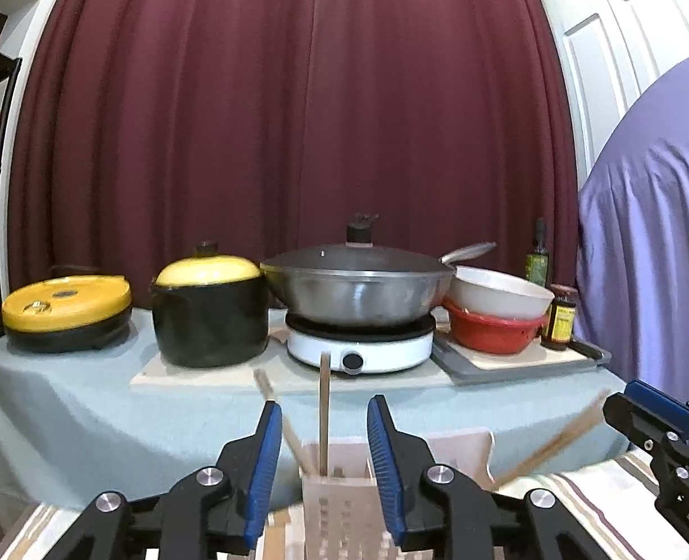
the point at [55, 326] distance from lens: 42 centimeters.
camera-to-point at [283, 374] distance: 52 centimeters.
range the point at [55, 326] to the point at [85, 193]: 56 centimeters.
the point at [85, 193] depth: 78 centimeters.
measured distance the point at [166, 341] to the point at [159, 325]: 3 centimeters.
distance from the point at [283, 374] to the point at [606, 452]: 64 centimeters.
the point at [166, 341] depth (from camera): 51 centimeters.
